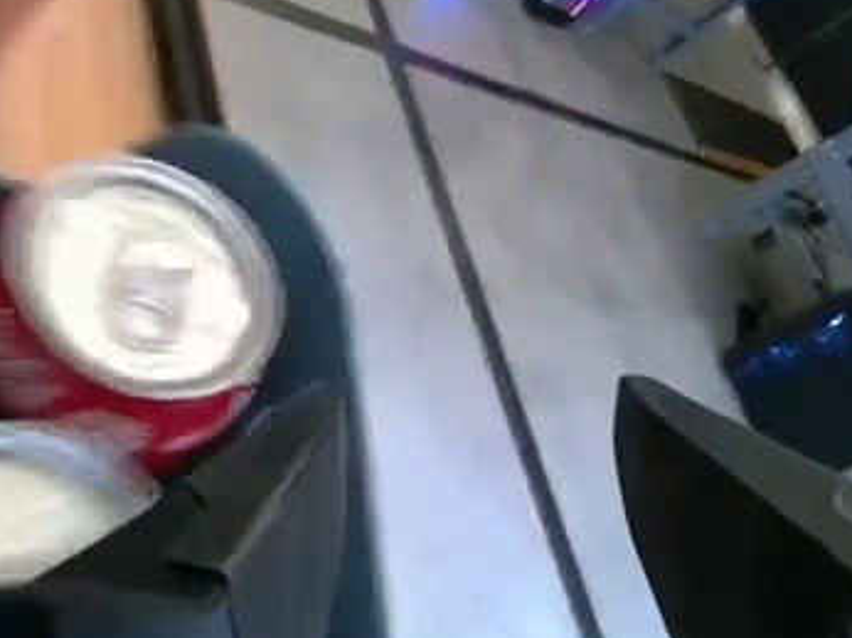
Left or right of the gripper: the blue-grey bin at (299, 464)?
Left!

Camera distance of the blue-grey bin at (299, 464) (cm)?
Approximately 8.1 cm.

